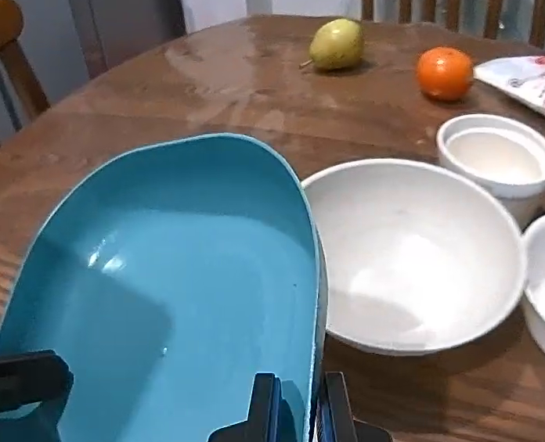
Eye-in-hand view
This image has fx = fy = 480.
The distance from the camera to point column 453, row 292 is 272mm.
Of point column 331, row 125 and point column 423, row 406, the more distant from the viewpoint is point column 331, row 125.
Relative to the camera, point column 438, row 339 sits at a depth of 252mm.
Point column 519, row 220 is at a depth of 296mm.
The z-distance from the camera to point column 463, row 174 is 286mm.
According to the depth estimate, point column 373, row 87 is 502mm from the camera.
